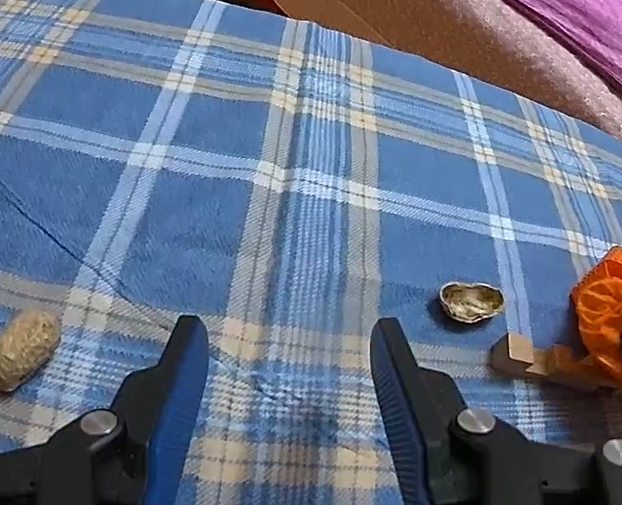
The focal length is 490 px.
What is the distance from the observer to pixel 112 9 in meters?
0.22

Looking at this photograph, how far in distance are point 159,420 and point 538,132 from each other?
27.1 cm

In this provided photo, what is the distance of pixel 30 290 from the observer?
0.432ft

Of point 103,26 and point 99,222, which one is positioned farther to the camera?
point 103,26

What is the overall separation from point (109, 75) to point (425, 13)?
2.318 feet

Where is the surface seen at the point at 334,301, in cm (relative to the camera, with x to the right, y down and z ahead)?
(0.8, 1.6, 16.3)

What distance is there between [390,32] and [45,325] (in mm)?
851

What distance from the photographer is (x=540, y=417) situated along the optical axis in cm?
15.8

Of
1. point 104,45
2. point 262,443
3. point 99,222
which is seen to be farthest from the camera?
point 104,45

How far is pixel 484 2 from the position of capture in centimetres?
69.2

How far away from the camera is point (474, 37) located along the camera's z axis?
69.8 cm

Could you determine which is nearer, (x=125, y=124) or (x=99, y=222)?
(x=99, y=222)

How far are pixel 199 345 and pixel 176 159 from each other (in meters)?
0.09

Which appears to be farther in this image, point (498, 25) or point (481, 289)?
point (498, 25)

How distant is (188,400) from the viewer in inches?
3.97

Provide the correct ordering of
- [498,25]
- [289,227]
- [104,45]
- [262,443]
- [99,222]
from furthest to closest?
[498,25], [104,45], [289,227], [99,222], [262,443]

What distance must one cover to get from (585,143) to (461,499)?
0.952 feet

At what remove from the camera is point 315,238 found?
0.17 meters

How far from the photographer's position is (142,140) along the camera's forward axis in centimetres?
17.7

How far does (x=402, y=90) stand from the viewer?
24.8 cm

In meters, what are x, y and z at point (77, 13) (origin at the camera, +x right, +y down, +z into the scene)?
(-0.121, -0.121, 0.210)

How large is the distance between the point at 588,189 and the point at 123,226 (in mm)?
247

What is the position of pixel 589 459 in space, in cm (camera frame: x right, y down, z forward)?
(5.1, 3.9, 7.5)
